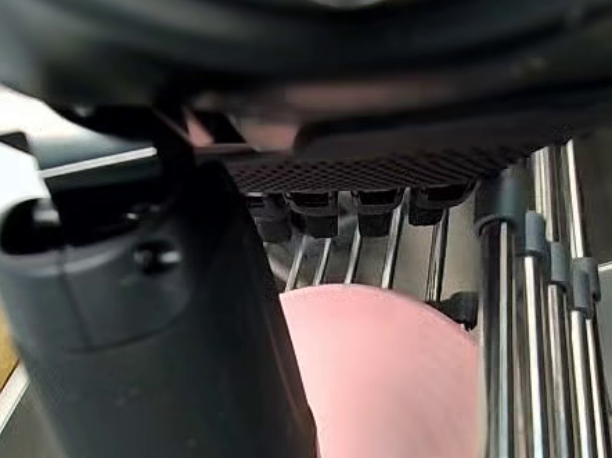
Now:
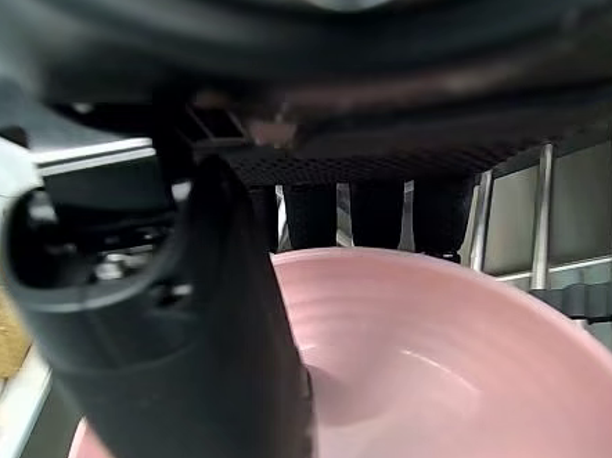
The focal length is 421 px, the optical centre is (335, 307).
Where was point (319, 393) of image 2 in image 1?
hidden
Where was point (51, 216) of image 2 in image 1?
on the gripper
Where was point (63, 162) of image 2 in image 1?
on the gripper
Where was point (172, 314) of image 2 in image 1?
on the gripper
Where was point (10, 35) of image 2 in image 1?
on the gripper
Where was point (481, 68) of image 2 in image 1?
on the gripper
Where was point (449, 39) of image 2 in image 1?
on the gripper
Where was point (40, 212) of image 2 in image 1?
on the gripper
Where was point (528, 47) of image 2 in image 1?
on the gripper
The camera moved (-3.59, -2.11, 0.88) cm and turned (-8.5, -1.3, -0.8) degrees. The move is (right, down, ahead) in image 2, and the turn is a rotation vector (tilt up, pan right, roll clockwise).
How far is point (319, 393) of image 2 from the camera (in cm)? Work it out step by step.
In image 1: hidden, so can't triangulate
Estimated depth ≈ 14.4 cm
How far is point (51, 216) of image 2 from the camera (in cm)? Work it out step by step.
In image 1: it moves with the camera, so can't triangulate
Estimated depth ≈ 5.0 cm
